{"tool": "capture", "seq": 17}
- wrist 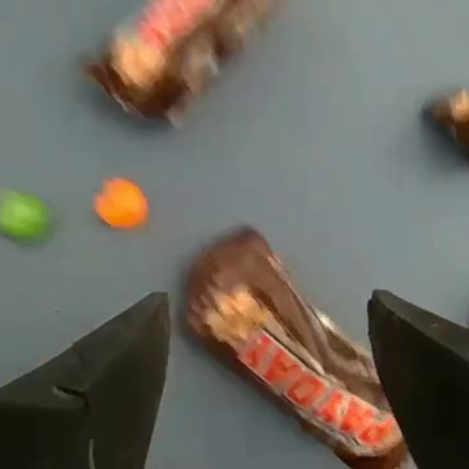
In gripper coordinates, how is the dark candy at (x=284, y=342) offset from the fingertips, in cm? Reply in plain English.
In the end effector's own frame, reaching the dark candy at (x=284, y=342) takes a move of 1 cm right, 2 cm down and 2 cm forward.
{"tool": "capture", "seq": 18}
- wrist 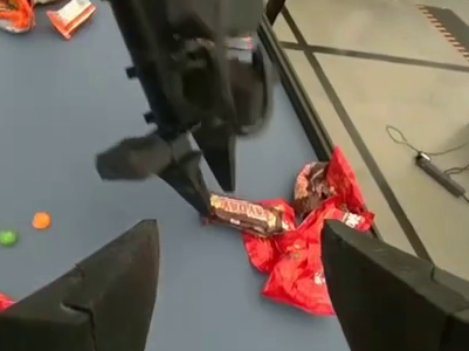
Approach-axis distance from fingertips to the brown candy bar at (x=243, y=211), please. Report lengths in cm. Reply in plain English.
In the gripper's forward direction, the gap from the tips to the brown candy bar at (x=243, y=211) measures 26 cm.
